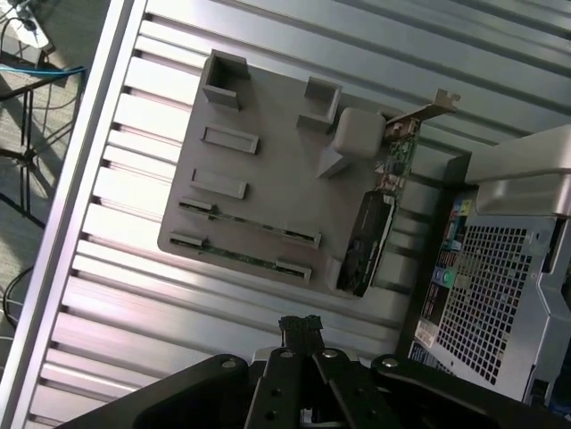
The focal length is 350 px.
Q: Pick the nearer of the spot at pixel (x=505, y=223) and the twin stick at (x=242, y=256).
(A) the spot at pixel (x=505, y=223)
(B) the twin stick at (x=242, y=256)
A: (A) the spot at pixel (x=505, y=223)
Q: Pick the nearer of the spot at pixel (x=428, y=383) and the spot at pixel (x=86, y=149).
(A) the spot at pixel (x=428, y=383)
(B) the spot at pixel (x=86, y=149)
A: (A) the spot at pixel (x=428, y=383)
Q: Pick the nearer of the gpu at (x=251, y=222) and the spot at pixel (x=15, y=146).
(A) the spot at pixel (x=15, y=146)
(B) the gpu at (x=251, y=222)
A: (B) the gpu at (x=251, y=222)
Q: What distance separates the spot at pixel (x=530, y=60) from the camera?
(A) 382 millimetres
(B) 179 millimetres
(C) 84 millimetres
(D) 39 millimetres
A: (A) 382 millimetres
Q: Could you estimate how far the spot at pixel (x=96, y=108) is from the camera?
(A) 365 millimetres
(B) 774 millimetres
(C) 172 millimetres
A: (A) 365 millimetres
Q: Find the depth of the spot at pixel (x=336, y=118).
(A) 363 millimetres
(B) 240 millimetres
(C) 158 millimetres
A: (A) 363 millimetres
